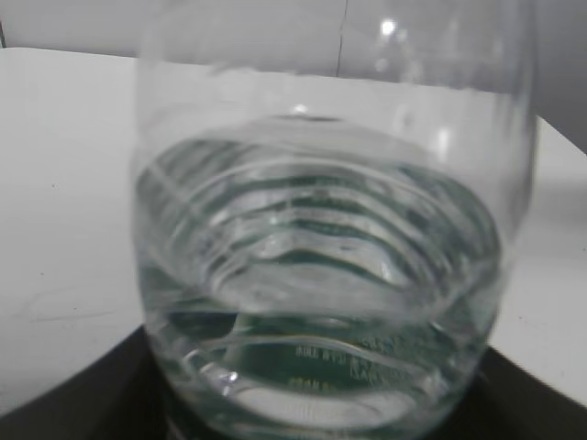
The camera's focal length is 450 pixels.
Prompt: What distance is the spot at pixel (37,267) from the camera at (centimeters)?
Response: 20.3 cm

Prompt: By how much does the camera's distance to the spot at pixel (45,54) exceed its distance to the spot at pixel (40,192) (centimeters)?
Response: 19.6 cm

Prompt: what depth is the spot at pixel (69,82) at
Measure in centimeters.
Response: 39.4 cm

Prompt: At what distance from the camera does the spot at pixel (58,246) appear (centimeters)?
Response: 21.6 cm

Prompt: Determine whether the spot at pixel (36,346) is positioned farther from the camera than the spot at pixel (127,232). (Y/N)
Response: N

